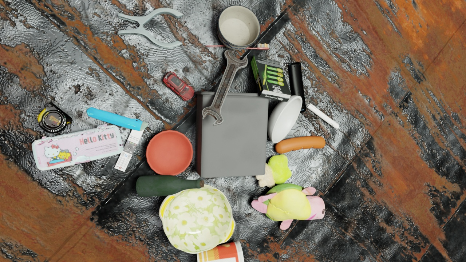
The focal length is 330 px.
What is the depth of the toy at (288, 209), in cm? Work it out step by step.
Edge pixels: (253, 208), (315, 189)
Actual size ≈ 19.1 cm
Apparent size = √((315 − 253)² + (208 − 189)²) = 65 px
Distance from the camera = focal length × actual size / apparent size = 330 × 19.1 / 65 = 97.0 cm
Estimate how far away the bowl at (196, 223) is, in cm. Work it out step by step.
Edge pixels: (163, 230), (231, 209)
Actual size ≈ 19.6 cm
Apparent size = √((231 − 163)² + (230 − 209)²) = 71 px
Distance from the camera = focal length × actual size / apparent size = 330 × 19.6 / 71 = 91.1 cm
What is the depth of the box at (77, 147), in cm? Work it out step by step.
Edge pixels: (33, 156), (121, 138)
Actual size ≈ 22.0 cm
Apparent size = √((121 − 33)² + (156 − 138)²) = 90 px
Distance from the camera = focal length × actual size / apparent size = 330 × 22.0 / 90 = 80.7 cm
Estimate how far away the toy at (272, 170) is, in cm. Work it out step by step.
Edge pixels: (255, 177), (288, 166)
Actual size ≈ 10.2 cm
Apparent size = √((288 − 255)² + (177 − 166)²) = 35 px
Distance from the camera = focal length × actual size / apparent size = 330 × 10.2 / 35 = 96.2 cm
